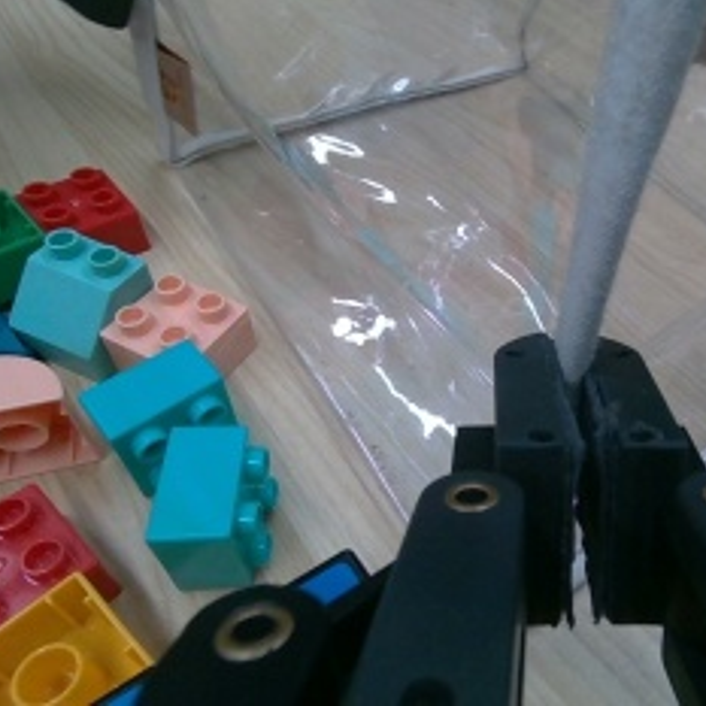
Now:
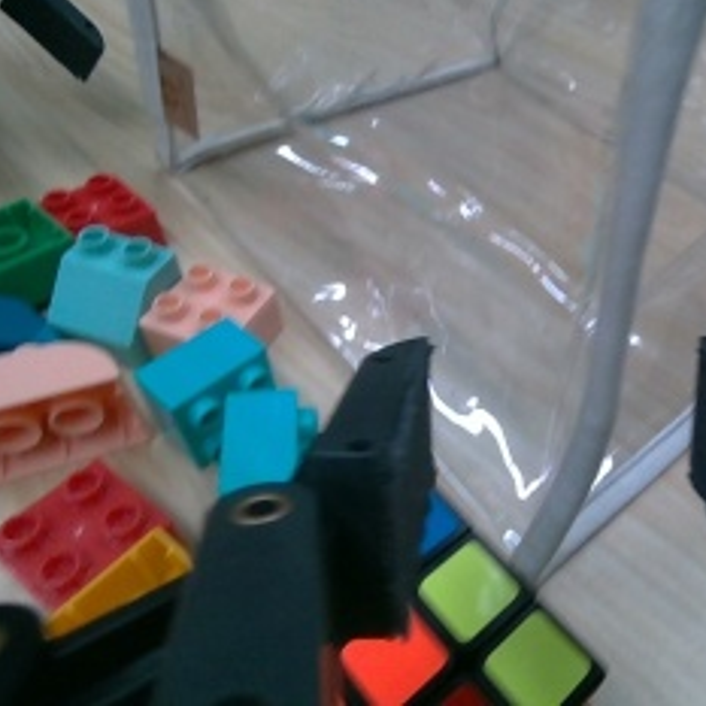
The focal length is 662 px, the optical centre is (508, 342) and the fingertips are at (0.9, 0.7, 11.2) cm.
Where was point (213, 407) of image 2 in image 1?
[158, 439]
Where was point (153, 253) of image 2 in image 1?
[122, 260]
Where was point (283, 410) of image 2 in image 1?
[230, 448]
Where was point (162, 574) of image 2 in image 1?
[81, 618]
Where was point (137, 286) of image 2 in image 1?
[101, 295]
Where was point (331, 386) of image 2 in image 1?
[301, 416]
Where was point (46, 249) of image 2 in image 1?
[16, 248]
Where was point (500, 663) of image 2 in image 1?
out of view
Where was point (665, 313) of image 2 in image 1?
[669, 366]
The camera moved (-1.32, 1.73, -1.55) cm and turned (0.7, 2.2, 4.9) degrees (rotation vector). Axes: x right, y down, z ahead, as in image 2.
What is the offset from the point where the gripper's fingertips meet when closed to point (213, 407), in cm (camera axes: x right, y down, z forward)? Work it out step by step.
Match in image 1: (158, 439)
Lens distortion: small
Without the rotation = (158, 439) rotated by (-0.7, -2.2, -4.9) degrees = (134, 481)
Shift in x = 134 - 213 = -79 px
Pixels from centre = 134 - 508 = -374 px
Depth = (focal length × move right - pixels from centre × move ahead) / shift = (662 × (-1.32) - (-374) × (-1.55)) / (-79) = (-873.84 - 579.7) / (-79) = -1453.54 / (-79) = 18.4 cm
Right of the camera = (x - centre x) × depth / focal length = (213 - 508) × 18.4 / 662 = -8.2 cm
Down from the camera = (y - centre y) × depth / focal length = (407 - 342) × 18.4 / 662 = 1.8 cm
Offset = (right, down, depth) - fingertips = (-8.2, 1.8, 18.4) - (0.9, 0.7, 11.2) = (-9.1, 1.1, 7.2) cm
Would closing now pinch that exact spot? no
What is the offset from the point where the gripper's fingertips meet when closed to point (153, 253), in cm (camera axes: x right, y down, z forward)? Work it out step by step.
Match in image 1: (122, 260)
Lens distortion: small
Without the rotation = (122, 260) rotated by (-0.7, -2.2, -4.9) degrees = (82, 301)
Shift in x = 82 - 153 = -71 px
Pixels from centre = 82 - 508 = -426 px
Depth = (focal length × move right - pixels from centre × move ahead) / shift = (662 × (-1.32) - (-426) × (-1.55)) / (-71) = (-873.84 - 660.3) / (-71) = -1534.14 / (-71) = 21.6 cm
Right of the camera = (x - centre x) × depth / focal length = (153 - 508) × 21.6 / 662 = -11.6 cm
Down from the camera = (y - centre y) × depth / focal length = (253 - 342) × 21.6 / 662 = -2.9 cm
Offset = (right, down, depth) - fingertips = (-11.6, -2.9, 21.6) - (0.9, 0.7, 11.2) = (-12.5, -3.6, 10.4) cm
Would closing now pinch that exact spot? no
